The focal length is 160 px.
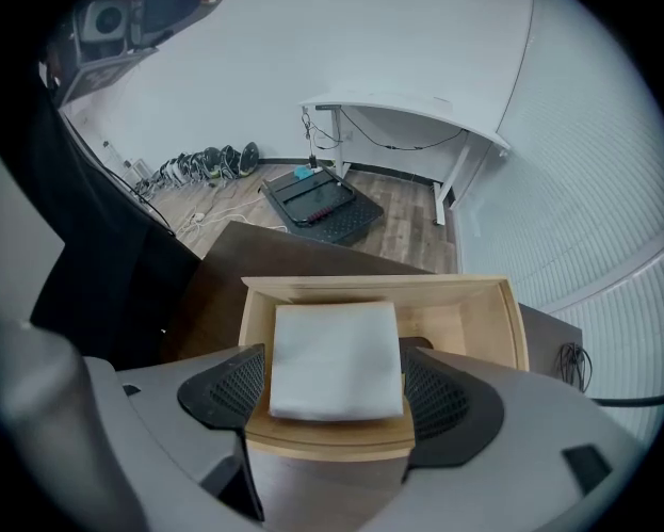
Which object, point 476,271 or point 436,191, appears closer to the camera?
point 476,271

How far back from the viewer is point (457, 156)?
3.313ft

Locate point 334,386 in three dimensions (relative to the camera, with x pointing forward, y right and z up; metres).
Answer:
(0.095, 0.002, -0.083)

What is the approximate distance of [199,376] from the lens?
0.042 m

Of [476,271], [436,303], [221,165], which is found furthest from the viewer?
[221,165]

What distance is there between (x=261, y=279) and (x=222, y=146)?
8.447 ft

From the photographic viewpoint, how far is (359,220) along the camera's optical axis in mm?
998

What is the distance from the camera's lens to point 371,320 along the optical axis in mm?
116

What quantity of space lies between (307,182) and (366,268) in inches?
47.69

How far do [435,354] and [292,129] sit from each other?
1938mm

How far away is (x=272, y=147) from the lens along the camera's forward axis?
1.544m

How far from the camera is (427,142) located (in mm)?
1005

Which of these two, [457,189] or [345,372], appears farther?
[457,189]

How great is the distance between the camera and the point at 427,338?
0.496 ft

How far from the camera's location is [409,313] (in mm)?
164

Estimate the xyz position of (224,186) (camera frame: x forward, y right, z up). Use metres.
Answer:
(1.626, -1.297, 0.976)

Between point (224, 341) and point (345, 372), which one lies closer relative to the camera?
point (345, 372)

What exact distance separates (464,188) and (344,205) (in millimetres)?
974

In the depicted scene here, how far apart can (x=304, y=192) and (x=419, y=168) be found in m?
1.094

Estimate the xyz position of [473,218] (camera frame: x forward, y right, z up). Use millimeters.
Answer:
(867, 957, 329)

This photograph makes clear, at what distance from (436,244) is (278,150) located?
185.8 centimetres

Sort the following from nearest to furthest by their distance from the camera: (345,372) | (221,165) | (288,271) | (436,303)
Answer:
(345,372), (436,303), (288,271), (221,165)

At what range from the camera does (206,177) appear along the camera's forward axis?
1748mm
